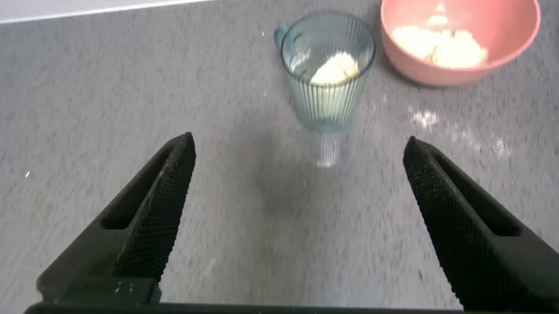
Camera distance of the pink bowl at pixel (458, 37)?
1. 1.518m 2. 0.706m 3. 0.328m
3

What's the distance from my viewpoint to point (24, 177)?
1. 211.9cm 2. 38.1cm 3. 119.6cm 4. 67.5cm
2

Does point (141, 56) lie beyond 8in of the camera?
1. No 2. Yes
2

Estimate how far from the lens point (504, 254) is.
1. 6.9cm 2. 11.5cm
1

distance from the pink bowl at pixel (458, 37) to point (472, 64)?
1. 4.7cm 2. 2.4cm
1

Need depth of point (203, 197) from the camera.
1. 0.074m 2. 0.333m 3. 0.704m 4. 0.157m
2

